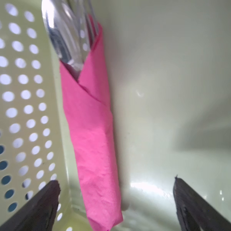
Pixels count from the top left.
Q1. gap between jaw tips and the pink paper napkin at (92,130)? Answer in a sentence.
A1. The straight-line distance between the gripper tips and the pink paper napkin at (92,130) is 0.046 m.

